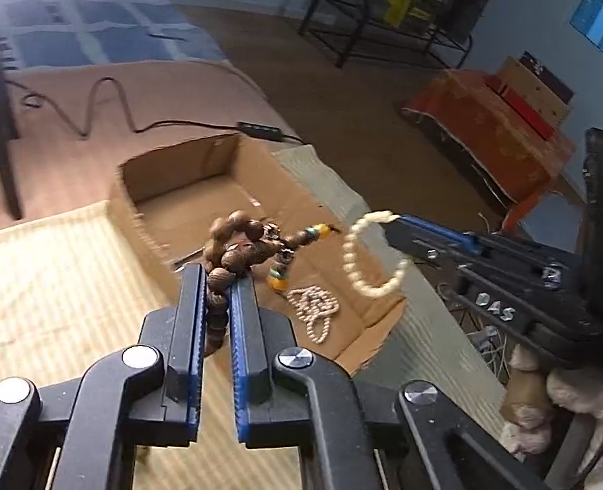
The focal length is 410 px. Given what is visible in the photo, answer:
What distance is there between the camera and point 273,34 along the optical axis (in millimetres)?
1761

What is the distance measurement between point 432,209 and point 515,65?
3.125 feet

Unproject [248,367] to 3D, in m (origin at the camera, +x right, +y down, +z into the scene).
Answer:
(-0.009, 0.024, 0.077)

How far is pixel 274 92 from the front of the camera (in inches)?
54.32

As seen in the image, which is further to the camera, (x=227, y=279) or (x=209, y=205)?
(x=209, y=205)

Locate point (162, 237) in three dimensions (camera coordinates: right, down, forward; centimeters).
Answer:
(-13.0, -0.5, 37.1)

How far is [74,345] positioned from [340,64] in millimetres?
1832

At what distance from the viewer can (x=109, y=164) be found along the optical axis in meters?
0.40

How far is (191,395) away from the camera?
7.2 centimetres

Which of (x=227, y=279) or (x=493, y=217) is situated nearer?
(x=227, y=279)

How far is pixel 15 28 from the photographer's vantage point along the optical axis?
486 mm

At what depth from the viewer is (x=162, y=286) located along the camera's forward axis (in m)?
0.33

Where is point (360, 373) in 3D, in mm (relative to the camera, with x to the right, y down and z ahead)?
(62, 128, 390)

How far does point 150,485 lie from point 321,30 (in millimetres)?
2224

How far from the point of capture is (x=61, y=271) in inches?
11.92

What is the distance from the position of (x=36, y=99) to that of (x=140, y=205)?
219mm

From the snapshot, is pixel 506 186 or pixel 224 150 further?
pixel 506 186

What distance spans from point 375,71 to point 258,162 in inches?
72.57

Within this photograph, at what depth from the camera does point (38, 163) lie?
357mm

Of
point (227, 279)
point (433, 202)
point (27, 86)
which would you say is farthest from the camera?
point (433, 202)

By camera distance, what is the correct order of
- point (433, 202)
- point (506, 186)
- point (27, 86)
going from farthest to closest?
point (506, 186), point (433, 202), point (27, 86)

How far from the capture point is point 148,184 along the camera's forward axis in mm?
376

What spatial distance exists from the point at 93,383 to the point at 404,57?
2.85 meters
